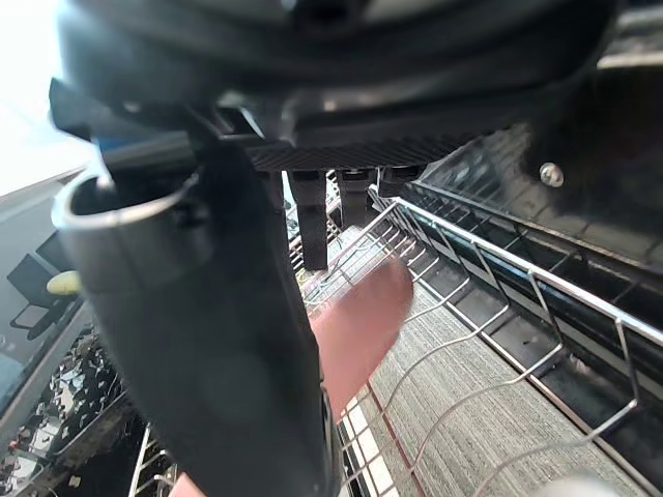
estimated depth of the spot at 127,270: 4.5 centimetres
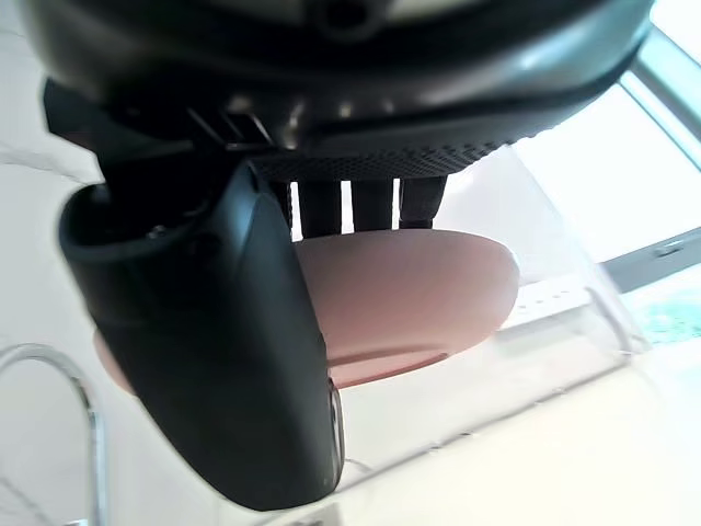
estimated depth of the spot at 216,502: 51.3 centimetres
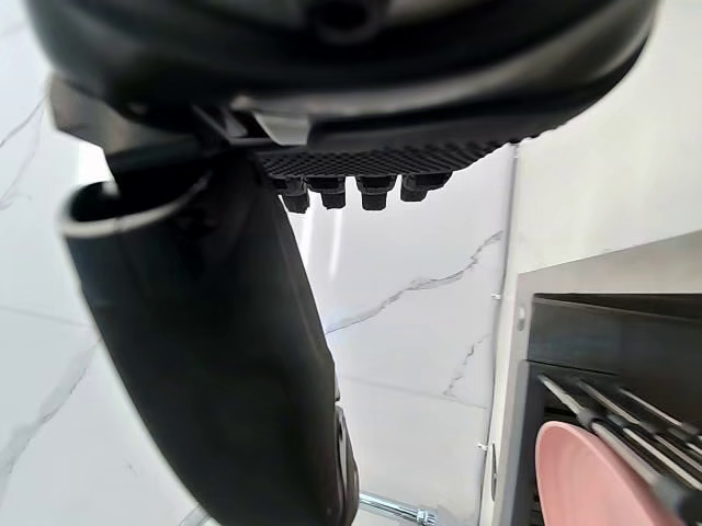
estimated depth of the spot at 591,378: 28.3 centimetres
